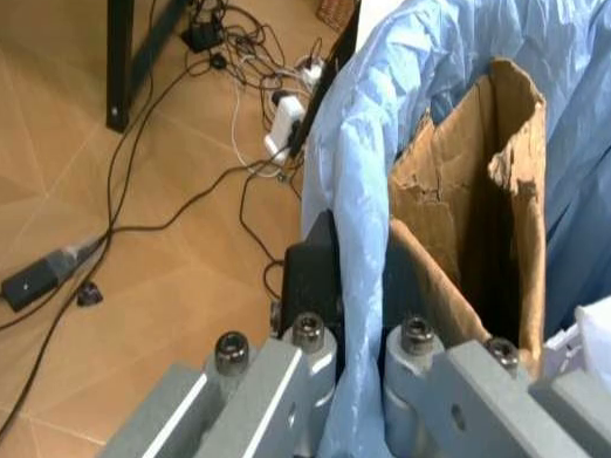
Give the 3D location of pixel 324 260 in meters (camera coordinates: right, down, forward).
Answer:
(0.006, 0.007, 0.105)

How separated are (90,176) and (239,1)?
3.610 ft

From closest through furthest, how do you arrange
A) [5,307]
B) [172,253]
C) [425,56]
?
[425,56] < [5,307] < [172,253]

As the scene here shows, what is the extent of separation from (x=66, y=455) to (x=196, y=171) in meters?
0.678

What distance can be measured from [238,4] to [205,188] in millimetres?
959

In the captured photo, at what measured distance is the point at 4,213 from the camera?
0.920 m

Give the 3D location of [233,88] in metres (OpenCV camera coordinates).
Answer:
(-0.279, -0.412, 1.494)

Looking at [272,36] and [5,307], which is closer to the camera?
[5,307]

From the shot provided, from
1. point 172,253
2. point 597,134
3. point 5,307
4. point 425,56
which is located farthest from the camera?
point 172,253

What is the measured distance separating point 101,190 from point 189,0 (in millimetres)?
845

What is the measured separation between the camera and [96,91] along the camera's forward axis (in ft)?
3.997

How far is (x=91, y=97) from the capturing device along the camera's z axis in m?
1.201

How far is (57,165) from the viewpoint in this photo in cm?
103.6

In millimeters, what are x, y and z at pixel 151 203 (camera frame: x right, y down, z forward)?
(-439, -54, 1090)

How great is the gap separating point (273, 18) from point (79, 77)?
0.979 meters

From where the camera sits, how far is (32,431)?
0.731 metres

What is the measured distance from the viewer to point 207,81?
1.456 m

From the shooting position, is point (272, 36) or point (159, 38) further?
point (272, 36)

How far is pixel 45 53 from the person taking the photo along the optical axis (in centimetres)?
121.9

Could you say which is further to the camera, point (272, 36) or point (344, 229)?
point (272, 36)

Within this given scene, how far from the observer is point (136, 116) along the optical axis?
123.2 cm

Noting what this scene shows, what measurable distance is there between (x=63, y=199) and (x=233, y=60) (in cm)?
82.5

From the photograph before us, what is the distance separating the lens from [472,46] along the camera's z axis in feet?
0.457
